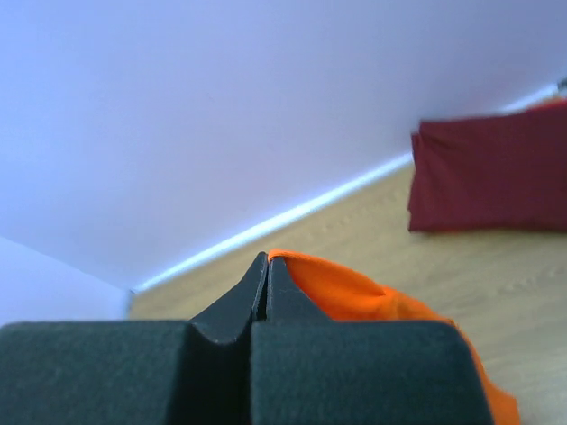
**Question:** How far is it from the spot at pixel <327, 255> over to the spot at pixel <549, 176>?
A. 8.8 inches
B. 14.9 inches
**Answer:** B

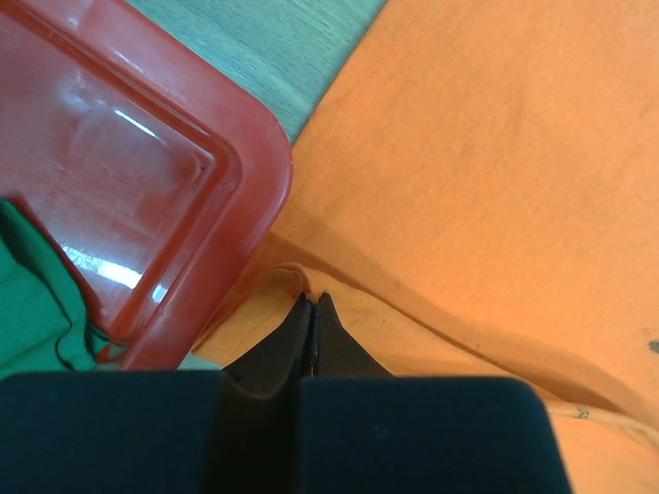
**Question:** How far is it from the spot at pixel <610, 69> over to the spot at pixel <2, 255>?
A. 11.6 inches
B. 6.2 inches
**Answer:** A

